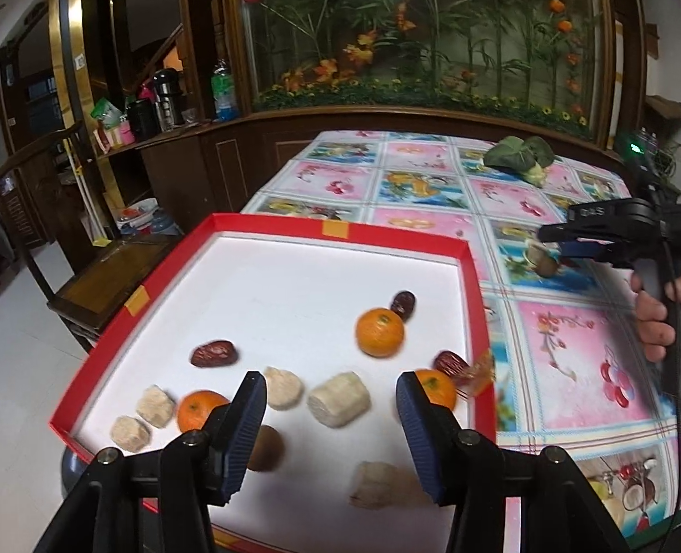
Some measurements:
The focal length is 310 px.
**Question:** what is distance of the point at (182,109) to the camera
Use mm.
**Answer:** 1417 mm

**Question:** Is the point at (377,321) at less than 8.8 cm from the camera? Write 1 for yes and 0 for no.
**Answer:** 0

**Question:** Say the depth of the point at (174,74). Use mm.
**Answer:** 1307 mm

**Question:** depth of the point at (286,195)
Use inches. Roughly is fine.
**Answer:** 16 in

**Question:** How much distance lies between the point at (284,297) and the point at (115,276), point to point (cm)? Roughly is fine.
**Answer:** 82 cm

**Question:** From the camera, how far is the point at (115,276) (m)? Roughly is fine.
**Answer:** 0.76 m

